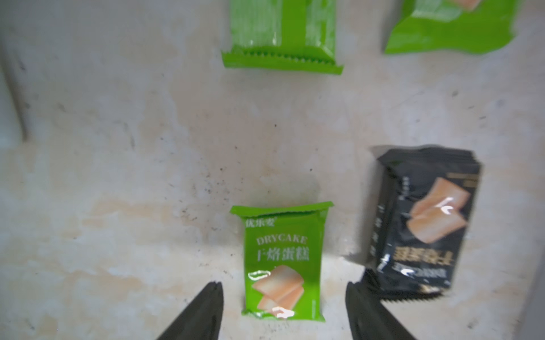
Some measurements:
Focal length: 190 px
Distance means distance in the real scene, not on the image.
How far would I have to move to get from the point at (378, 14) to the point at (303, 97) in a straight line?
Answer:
4.8cm.
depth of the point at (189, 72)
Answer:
9.6cm.
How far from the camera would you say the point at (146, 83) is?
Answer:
9.7cm.
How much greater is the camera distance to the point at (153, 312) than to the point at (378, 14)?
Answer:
3.9cm.
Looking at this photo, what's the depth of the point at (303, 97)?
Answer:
9.6cm.
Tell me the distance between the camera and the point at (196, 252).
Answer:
11.7cm.
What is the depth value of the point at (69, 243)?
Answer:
11.8cm.
